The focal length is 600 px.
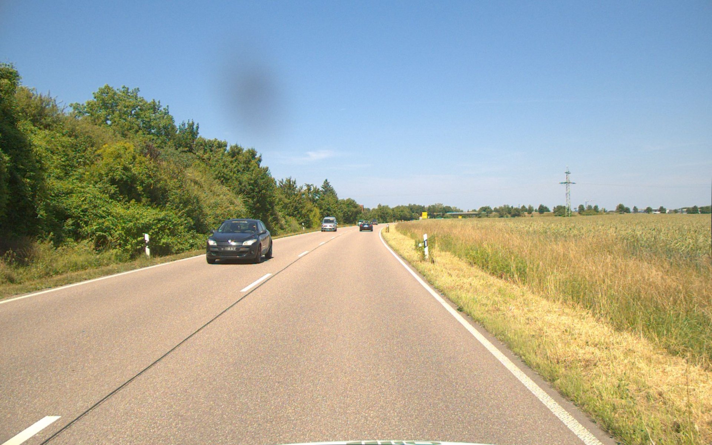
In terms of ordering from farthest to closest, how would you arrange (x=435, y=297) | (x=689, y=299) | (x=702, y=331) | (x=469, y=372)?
(x=435, y=297), (x=689, y=299), (x=702, y=331), (x=469, y=372)

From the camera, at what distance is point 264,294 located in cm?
1191

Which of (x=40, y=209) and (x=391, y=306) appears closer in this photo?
(x=391, y=306)

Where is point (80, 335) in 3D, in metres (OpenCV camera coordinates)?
(-3.65, 1.43, 7.77)

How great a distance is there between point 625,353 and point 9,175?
1778cm

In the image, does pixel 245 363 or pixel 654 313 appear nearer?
pixel 245 363

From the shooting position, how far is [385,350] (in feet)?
23.4

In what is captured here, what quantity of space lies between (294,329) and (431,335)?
1894 mm

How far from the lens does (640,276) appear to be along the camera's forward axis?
9.52 metres

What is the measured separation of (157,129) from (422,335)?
5260 cm

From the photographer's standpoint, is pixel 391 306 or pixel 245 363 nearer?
pixel 245 363

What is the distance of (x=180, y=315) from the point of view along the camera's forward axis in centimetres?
938

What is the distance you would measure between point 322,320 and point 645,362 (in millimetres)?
4512

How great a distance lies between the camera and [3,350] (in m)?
6.97

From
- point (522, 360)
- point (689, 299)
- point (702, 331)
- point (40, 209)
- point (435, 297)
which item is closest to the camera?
point (522, 360)

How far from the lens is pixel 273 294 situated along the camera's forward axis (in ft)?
39.1

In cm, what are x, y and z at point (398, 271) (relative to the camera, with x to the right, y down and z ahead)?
(108, 146, 1741)

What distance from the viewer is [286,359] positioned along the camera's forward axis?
662 centimetres

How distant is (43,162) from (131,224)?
4.65m

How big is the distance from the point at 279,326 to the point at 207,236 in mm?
29228

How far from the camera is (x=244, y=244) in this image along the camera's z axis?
21.0 meters

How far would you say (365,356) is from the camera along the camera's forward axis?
6767 mm

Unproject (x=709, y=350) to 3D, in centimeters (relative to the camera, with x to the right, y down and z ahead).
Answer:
(399, 144, 687)
